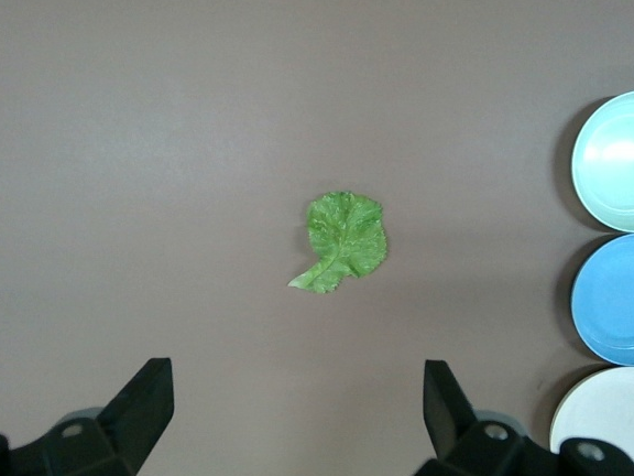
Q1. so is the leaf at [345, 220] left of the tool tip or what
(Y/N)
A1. N

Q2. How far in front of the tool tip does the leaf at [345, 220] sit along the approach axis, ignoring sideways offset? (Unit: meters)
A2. 0.45 m ahead.

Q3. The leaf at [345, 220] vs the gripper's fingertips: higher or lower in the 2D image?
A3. The leaf at [345, 220] is higher in the 2D image.

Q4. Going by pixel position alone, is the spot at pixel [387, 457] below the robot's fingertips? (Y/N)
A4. Y.

